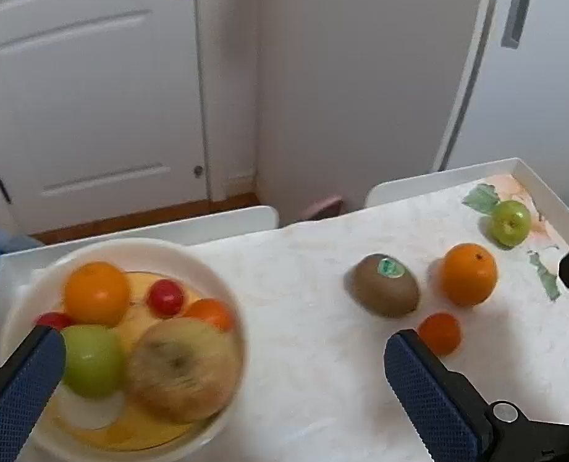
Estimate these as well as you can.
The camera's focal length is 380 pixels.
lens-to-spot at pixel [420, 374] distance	92 mm
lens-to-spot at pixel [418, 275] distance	357 mm
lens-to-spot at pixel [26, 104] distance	896 mm
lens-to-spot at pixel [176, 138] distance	1205 mm
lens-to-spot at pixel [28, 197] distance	1112 mm
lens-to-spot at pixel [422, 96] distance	509 mm
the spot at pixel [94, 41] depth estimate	867 mm
